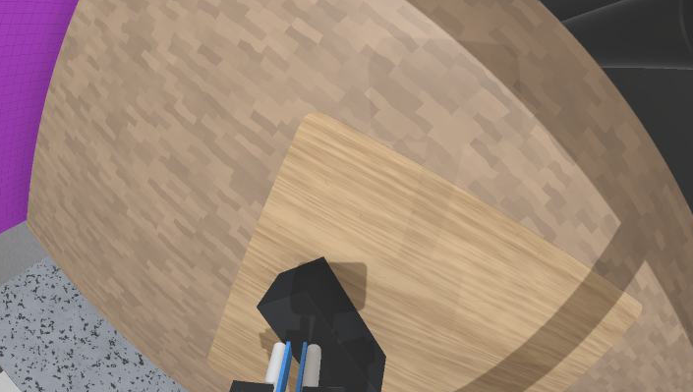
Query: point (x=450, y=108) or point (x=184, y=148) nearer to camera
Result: point (x=450, y=108)
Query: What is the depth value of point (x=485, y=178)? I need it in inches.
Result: 11.0 inches
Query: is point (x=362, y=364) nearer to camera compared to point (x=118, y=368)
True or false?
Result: true
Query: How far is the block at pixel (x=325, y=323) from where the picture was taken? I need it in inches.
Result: 11.1 inches
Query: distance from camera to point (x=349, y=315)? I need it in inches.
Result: 12.7 inches
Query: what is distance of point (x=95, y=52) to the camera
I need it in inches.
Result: 12.2 inches
